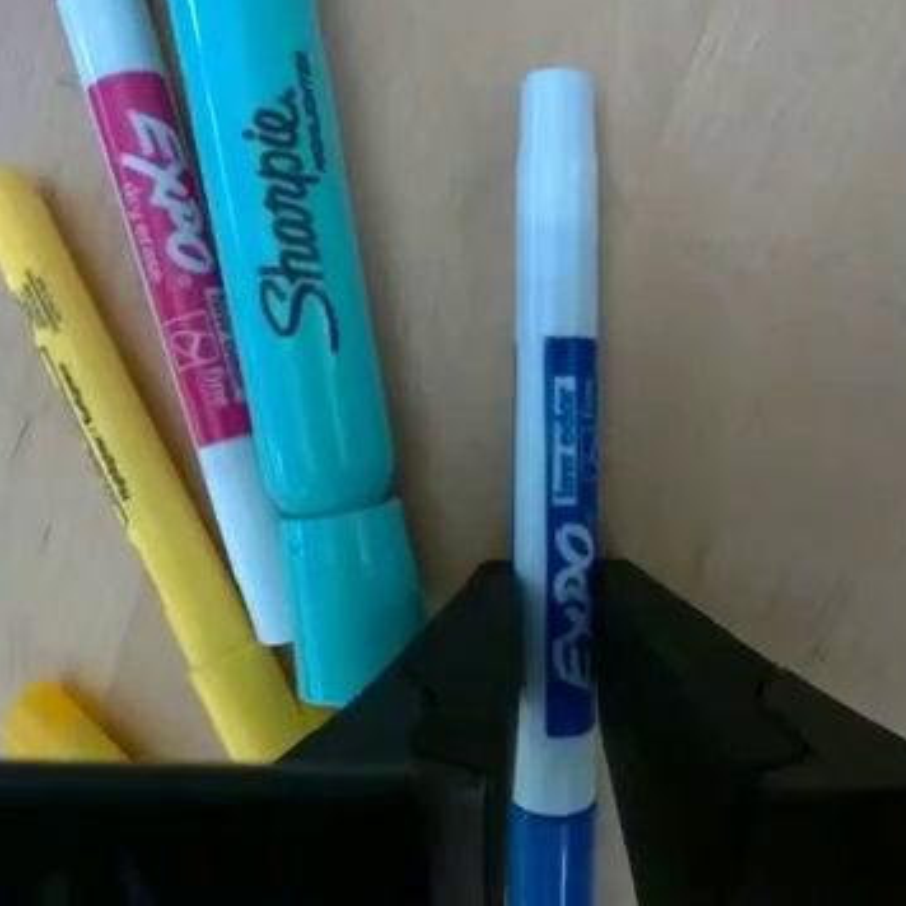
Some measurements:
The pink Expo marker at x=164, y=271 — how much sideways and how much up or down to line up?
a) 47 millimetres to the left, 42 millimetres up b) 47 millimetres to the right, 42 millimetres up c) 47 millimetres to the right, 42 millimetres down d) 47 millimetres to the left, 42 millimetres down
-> a) 47 millimetres to the left, 42 millimetres up
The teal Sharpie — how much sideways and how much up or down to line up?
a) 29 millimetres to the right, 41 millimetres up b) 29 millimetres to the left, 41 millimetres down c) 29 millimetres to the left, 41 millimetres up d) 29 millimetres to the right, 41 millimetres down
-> c) 29 millimetres to the left, 41 millimetres up
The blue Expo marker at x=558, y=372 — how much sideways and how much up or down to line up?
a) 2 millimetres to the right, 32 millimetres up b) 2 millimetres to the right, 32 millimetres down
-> a) 2 millimetres to the right, 32 millimetres up
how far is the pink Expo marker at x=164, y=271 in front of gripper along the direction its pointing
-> 9 millimetres
